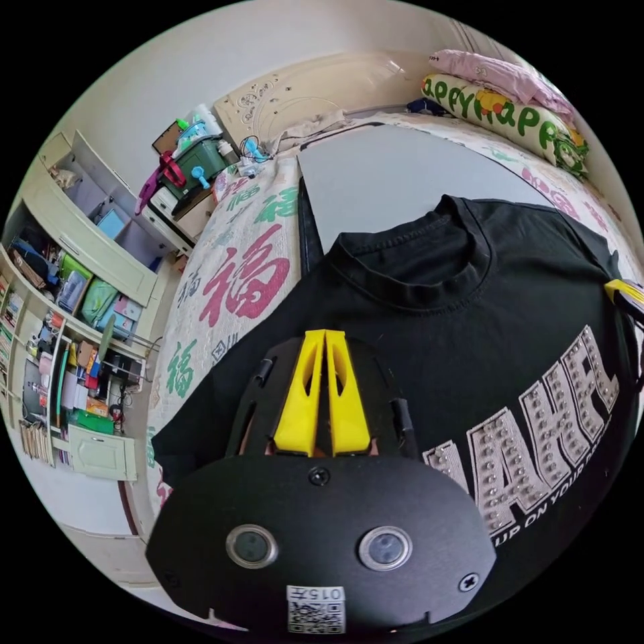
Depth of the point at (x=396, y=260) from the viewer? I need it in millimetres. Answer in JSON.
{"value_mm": 189}
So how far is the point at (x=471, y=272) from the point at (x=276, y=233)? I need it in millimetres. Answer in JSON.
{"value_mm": 344}
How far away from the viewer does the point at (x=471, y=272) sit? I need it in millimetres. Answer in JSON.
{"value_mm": 154}
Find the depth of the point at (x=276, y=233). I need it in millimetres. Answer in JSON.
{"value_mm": 347}
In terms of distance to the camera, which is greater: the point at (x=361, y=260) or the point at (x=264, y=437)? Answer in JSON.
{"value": "point at (x=361, y=260)"}
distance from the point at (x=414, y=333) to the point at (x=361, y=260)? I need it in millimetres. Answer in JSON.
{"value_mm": 100}
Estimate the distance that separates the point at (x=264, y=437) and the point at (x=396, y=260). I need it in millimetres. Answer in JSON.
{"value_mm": 199}
